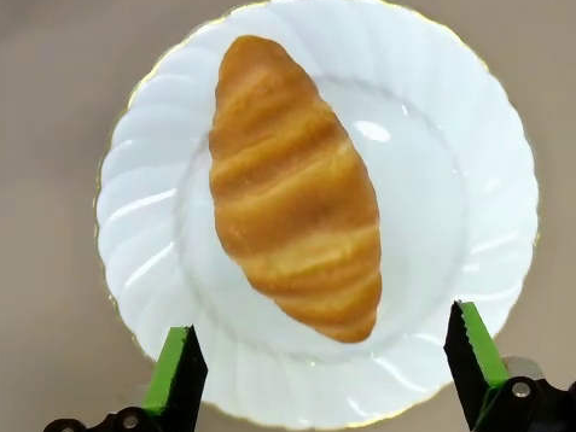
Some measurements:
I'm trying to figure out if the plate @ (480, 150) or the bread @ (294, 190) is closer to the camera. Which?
The bread is the nearer one.
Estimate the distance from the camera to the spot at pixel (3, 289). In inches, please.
Estimated at 8.6 inches.
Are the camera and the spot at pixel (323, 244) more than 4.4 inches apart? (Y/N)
Y
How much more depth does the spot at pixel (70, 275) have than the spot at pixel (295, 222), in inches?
Close to 2.0 inches.
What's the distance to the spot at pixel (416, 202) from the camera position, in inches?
8.2 inches from the camera.
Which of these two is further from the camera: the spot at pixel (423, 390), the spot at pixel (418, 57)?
The spot at pixel (423, 390) is the more distant one.
